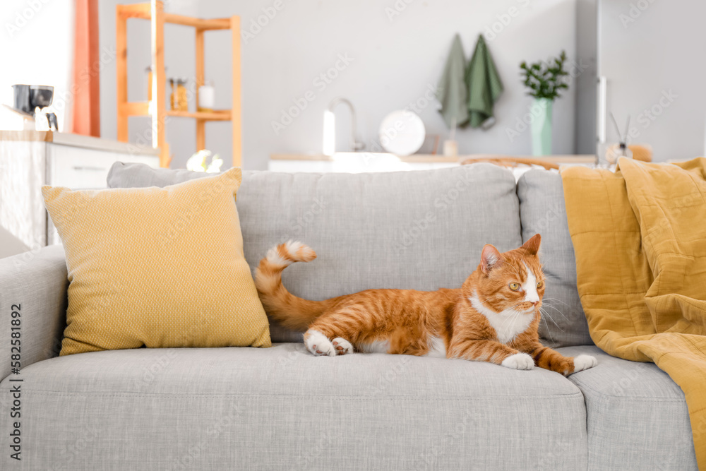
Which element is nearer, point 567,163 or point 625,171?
point 625,171

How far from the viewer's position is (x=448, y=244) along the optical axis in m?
1.44

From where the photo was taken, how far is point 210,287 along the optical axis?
122 cm

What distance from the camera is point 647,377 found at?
105 centimetres

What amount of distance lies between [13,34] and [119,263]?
1933mm

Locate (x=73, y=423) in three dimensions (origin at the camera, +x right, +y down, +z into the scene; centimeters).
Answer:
(-51, 34, 100)

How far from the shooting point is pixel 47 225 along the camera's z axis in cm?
204

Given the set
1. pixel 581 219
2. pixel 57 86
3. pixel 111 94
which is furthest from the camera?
pixel 111 94

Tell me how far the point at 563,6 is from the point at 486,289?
11.9 feet

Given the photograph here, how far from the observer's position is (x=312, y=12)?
4.07 m

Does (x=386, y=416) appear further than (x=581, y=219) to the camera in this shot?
No

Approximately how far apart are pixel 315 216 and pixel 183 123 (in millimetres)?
2924

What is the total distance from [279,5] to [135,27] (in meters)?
1.05

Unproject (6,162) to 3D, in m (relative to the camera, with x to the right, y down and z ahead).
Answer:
(-1.23, -0.26, 1.94)

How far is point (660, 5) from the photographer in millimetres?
3422

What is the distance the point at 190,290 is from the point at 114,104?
9.70ft

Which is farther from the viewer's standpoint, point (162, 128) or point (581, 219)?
point (162, 128)

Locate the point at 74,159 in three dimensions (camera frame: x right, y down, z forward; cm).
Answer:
(-112, -30, 219)

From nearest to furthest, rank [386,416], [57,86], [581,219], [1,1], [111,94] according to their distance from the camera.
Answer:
[386,416], [581,219], [1,1], [57,86], [111,94]

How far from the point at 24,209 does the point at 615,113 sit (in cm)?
353

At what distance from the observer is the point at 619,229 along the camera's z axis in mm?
1390

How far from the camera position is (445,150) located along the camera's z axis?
3.97 m

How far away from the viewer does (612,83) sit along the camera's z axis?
145 inches
